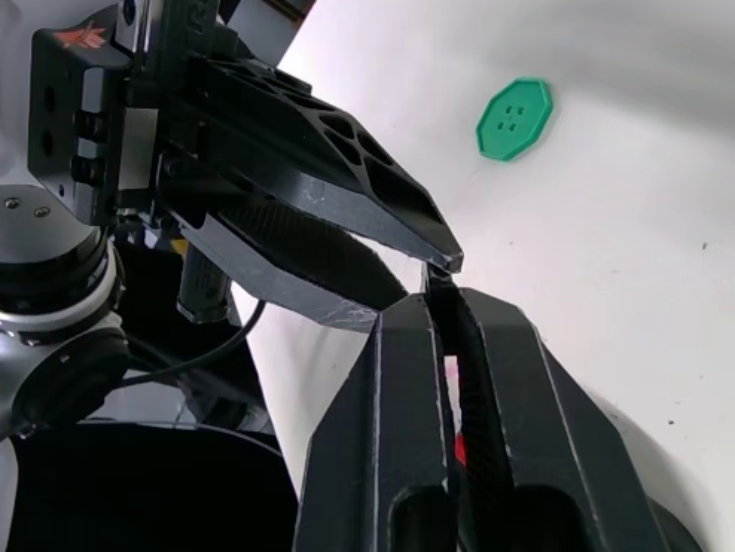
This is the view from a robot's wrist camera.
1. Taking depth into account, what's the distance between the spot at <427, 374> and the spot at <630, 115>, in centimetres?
That's roughly 21.7 cm.
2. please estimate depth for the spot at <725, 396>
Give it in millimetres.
It's roughly 177 mm from the lens.
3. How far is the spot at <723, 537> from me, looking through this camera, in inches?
The camera is 6.5 in from the spot at <723, 537>.
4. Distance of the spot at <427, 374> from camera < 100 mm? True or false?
true
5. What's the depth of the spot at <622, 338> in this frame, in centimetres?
The depth is 21.0 cm.
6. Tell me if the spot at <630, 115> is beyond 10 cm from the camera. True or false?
true
